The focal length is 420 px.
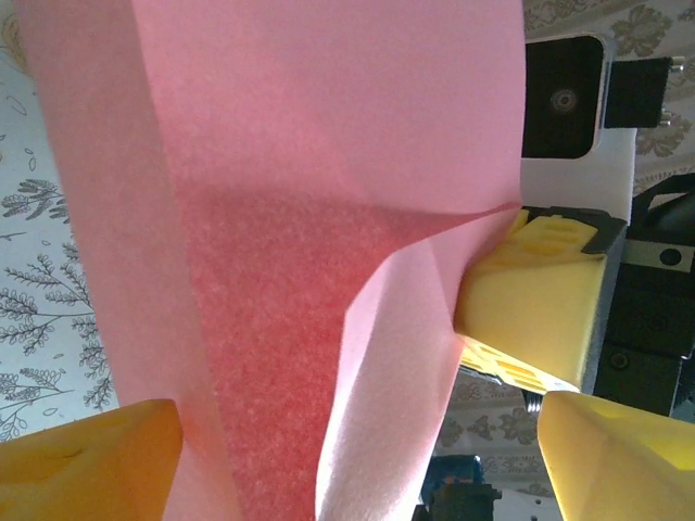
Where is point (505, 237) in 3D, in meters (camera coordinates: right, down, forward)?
(0.043, -0.007, 0.117)

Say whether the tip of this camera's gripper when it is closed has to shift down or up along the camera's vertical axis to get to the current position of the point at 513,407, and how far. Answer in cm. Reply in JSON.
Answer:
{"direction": "down", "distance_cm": 21.8}

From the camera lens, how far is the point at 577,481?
7.9cm

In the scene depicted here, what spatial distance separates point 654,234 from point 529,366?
0.309 ft

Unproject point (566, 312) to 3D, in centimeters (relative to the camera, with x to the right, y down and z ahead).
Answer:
(5.1, 1.2, 9.9)

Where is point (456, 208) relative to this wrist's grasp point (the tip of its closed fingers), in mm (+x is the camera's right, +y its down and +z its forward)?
(23, -46, 4)

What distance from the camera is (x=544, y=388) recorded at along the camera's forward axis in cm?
11.4

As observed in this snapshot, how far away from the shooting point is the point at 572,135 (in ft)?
0.495

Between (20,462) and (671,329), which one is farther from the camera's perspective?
(671,329)

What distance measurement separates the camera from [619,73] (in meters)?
0.143

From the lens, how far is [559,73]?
5.75 inches

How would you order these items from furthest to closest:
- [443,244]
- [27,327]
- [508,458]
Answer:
1. [508,458]
2. [27,327]
3. [443,244]

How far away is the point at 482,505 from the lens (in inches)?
16.68

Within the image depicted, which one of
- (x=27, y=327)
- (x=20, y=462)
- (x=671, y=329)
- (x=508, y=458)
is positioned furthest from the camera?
(x=508, y=458)

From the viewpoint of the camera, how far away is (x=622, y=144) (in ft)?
0.497

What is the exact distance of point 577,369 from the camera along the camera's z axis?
100mm

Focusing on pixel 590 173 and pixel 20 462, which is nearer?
pixel 20 462

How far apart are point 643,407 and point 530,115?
0.357 ft

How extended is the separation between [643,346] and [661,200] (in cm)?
10.6

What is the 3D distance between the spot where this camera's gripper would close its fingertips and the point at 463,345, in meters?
0.033

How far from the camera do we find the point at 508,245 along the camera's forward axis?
0.113 m

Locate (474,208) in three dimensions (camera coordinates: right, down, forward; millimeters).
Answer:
(30, -13, 102)

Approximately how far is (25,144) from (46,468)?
22.1 cm

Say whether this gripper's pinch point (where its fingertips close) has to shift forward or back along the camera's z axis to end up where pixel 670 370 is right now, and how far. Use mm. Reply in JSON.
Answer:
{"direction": "forward", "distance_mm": 43}

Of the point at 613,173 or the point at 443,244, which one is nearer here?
the point at 443,244

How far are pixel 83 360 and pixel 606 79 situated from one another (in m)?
0.275

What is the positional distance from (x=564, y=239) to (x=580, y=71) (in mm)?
68
